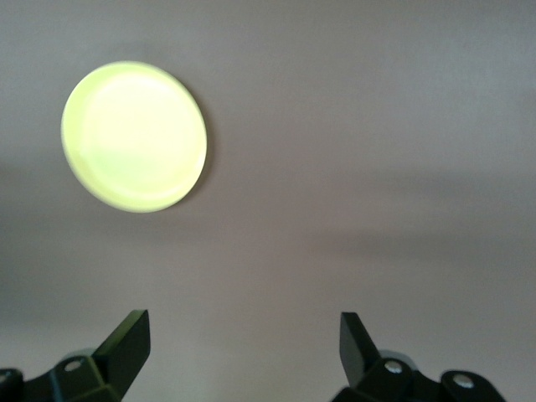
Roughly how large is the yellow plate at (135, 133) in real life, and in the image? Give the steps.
Actual size ≈ 19.1 cm
Edges: (134, 62), (134, 211)
Size in the image = 211 - 62 = 149 px
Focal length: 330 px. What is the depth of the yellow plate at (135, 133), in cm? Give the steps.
Distance from the camera = focal length * actual size / size in the image = 330 * 19.1 / 149 = 42.3 cm
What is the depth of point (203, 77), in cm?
40.1
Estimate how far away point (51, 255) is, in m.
0.48
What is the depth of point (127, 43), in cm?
39.3
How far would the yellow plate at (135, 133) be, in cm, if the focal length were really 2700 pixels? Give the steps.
Distance from the camera = focal length * actual size / size in the image = 2700 * 19.1 / 149 = 346.1 cm
